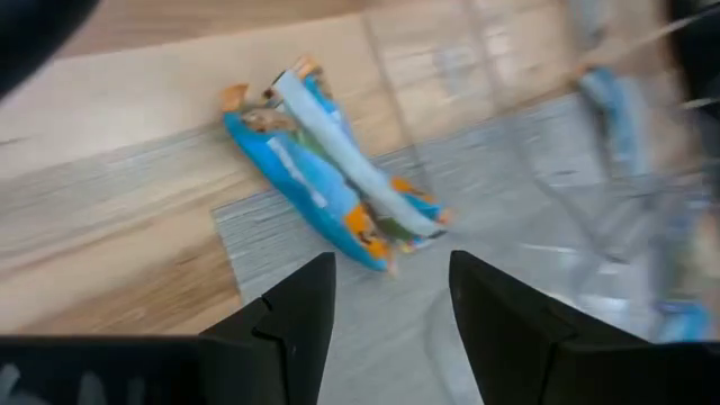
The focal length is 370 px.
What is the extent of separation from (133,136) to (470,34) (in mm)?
258

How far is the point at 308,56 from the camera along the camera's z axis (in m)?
0.230

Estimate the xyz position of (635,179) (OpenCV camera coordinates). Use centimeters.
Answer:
(31.2, -3.0, 41.3)

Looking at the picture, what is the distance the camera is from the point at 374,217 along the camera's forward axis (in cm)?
22.8

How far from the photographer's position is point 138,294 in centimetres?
18.0

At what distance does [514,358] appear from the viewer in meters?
0.070

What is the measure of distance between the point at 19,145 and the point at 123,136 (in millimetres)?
40

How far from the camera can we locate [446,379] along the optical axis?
26.3 centimetres

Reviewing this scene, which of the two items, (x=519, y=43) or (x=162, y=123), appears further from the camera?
(x=519, y=43)

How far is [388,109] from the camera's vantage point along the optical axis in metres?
0.255

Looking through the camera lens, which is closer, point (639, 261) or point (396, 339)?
point (396, 339)

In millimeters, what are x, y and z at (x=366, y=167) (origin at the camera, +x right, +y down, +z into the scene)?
(2, -22, 210)

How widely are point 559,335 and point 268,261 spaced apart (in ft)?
0.573

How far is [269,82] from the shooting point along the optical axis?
0.218 meters

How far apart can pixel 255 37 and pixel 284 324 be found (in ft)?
0.657

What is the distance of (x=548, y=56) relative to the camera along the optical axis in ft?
1.136

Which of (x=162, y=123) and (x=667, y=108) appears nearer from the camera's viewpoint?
(x=162, y=123)
